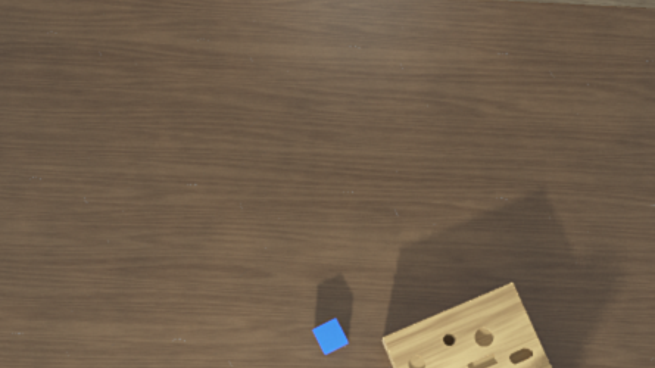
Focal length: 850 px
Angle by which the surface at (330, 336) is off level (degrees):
0°
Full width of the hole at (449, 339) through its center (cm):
1.4 cm
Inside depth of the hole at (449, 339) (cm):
1.6 cm
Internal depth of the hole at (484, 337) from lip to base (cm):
0.7 cm
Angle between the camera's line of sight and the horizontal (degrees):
74°
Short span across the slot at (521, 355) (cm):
1.3 cm
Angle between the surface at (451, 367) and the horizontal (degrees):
0°
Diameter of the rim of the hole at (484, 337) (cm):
2.1 cm
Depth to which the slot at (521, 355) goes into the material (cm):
1.1 cm
